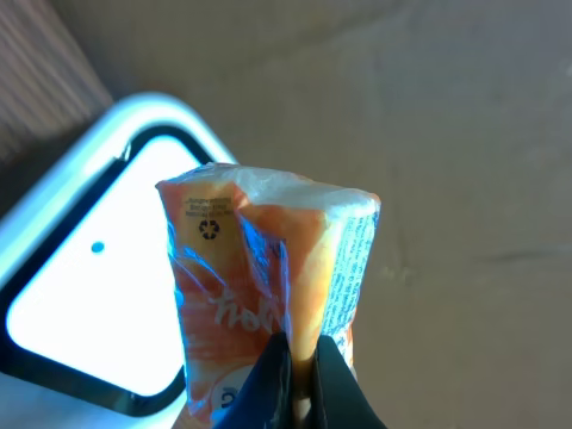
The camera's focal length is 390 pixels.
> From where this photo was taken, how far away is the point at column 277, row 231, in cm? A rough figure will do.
around 8 centimeters
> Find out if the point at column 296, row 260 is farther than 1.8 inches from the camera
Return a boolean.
true
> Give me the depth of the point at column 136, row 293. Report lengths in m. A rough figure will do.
around 0.12 meters
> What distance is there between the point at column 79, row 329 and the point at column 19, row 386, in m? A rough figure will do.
around 0.02 meters
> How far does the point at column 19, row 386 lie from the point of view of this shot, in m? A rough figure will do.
around 0.10 meters
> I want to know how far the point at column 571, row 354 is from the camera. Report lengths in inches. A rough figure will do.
around 9 inches
